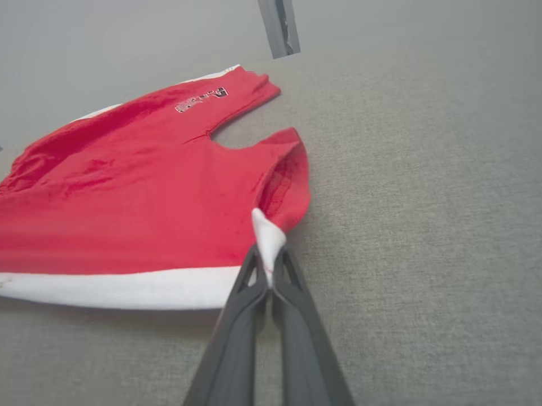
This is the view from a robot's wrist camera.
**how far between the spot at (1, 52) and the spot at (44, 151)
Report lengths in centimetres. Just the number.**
65.6

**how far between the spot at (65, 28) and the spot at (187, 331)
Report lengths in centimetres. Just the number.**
81.1

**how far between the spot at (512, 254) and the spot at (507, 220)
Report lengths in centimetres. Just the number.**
2.1

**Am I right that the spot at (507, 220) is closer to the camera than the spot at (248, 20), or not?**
yes

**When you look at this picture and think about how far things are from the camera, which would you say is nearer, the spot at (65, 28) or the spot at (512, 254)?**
spot at (512, 254)

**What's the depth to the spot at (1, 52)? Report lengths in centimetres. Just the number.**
68.0

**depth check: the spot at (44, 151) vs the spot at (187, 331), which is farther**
spot at (44, 151)

